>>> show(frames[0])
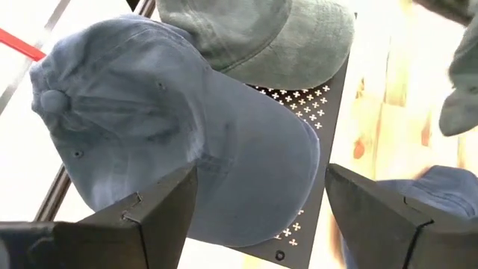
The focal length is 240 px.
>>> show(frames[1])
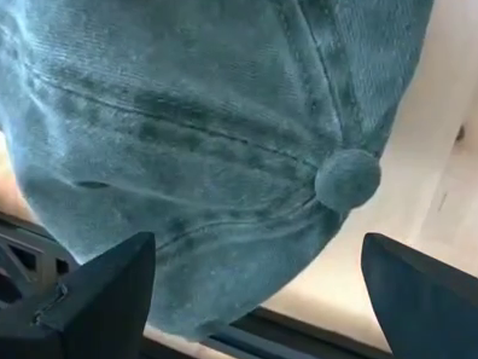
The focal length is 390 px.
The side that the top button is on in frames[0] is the left.
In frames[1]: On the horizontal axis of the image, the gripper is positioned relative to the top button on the left.
